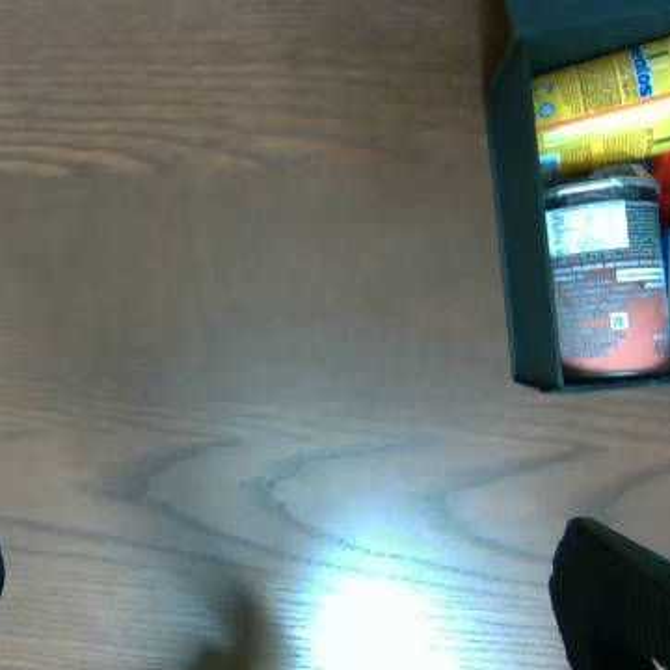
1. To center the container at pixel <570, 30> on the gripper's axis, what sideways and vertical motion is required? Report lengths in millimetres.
right 150 / up 77
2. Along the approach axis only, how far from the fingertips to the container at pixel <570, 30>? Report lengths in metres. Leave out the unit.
0.263
